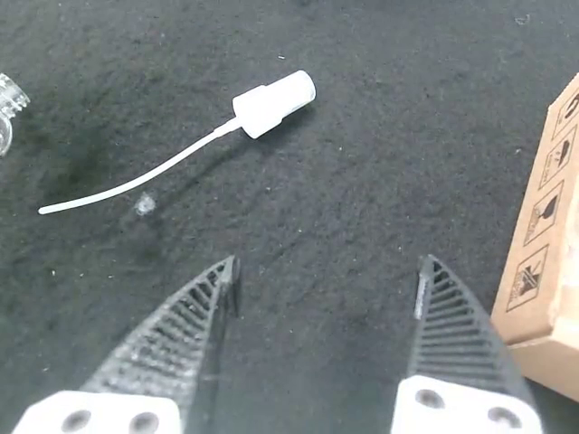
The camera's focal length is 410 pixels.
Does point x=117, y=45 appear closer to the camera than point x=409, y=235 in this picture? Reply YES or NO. NO.
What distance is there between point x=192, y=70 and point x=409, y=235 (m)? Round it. 0.15 metres.
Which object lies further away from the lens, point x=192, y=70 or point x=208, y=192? Point x=192, y=70.
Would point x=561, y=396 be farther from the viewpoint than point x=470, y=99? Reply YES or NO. NO.
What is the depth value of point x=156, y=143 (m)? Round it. 0.22 metres.
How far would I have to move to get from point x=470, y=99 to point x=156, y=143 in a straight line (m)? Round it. 0.17 metres.
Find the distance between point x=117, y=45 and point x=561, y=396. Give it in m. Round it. 0.29 metres.
